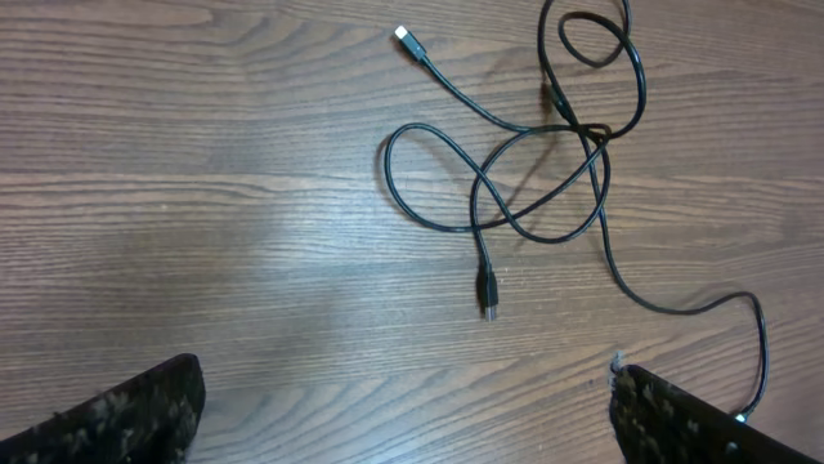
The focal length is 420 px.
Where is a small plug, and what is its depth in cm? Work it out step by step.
Position in the image: (487, 282)
Opposite edges: (487, 267), (487, 320)
Apparent size = 320 - 267 = 53 px
Physical size ~ 4.6 cm
Distance from the camera = focal length * physical size / apparent size = 420 * 4.6 / 53 = 36.5 cm
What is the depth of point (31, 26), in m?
0.27
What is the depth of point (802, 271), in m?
0.48
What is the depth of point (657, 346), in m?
0.42
